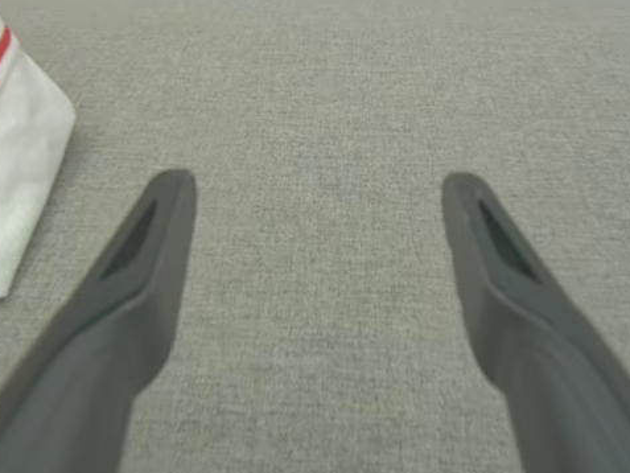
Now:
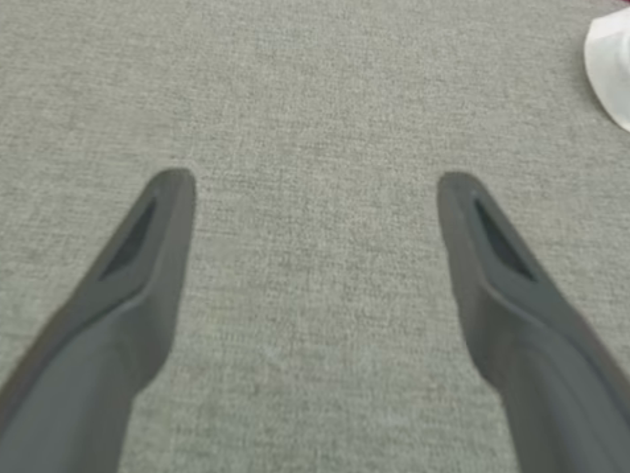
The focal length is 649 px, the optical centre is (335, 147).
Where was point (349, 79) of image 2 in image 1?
[417, 208]
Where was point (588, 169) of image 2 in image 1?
out of view
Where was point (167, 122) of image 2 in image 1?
[238, 276]
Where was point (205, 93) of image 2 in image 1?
[273, 238]
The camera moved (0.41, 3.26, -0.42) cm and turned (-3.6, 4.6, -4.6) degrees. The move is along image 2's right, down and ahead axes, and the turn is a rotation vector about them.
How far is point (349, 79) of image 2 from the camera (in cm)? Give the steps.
Match in image 1: (417, 208)
Lens distortion: small
Without the rotation = (417, 208) rotated by (3.6, -4.6, 4.6) degrees = (361, 171)
Parallax in y = 171 - 79 = 92 px
Pixels from centre = 171 - 147 = 24 px
Depth = (focal length * move down - pixels from centre * move ahead) / parallax = (649 * 3.26 - 24 * (-0.42)) / 92 = (2115.74 - (-10.08)) / 92 = 2125.82 / 92 = 23.1 cm
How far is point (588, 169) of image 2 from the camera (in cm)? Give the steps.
Match in image 1: out of view, so can't triangulate
Depth by eye ~ 21.0 cm
